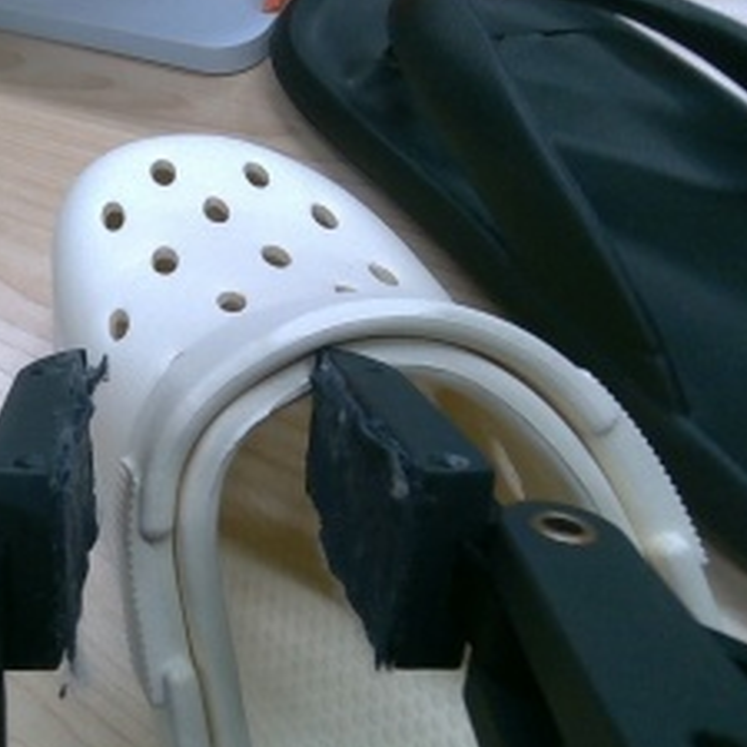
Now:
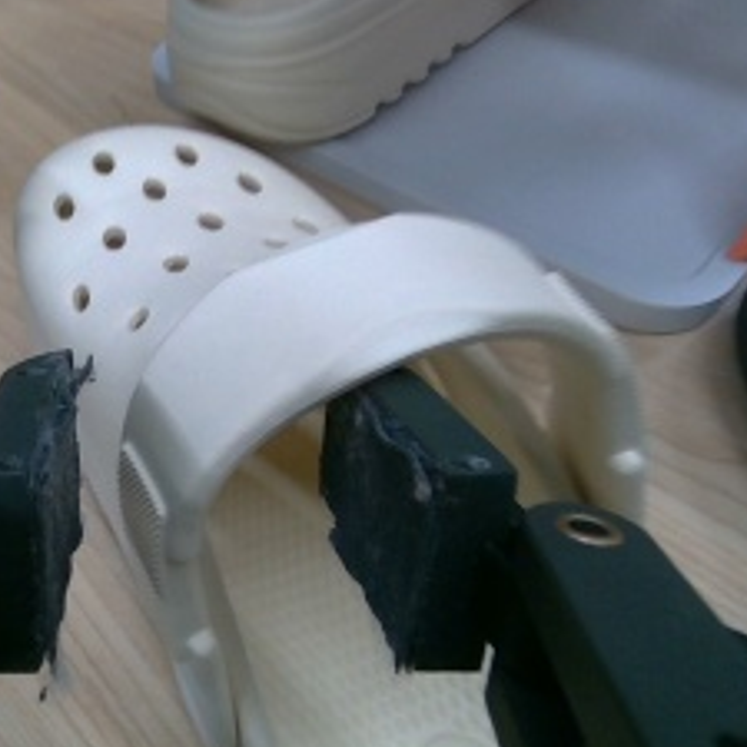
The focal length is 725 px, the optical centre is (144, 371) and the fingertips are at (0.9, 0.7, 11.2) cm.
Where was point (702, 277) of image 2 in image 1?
[248, 23]
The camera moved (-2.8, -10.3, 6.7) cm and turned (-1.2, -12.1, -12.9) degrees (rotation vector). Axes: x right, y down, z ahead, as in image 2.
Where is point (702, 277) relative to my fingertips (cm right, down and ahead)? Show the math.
In image 1: (248, 23)
Lens distortion: small
With the camera's turn undone = (248, 23) rotated by (1.2, 12.1, 12.9) degrees = (498, 33)
Disparity in y = 33 - 277 = -244 px
Pixels from centre = 33 - 371 = -338 px
Depth = (focal length * move down - pixels from centre * move ahead) / disparity = (725 * (-10.3) - (-338) * 6.7) / (-244) = (-7467.5 - (-2264.6)) / (-244) = -5202.9 / (-244) = 21.3 cm
Right of the camera ≈ 16.6 cm
Down from the camera ≈ -2.8 cm
From the fingertips = (right, down, depth) - fingertips = (16.6, -2.8, 21.3) - (0.9, 0.7, 11.2) = (15.7, -3.5, 10.1) cm
Between the fingers? no
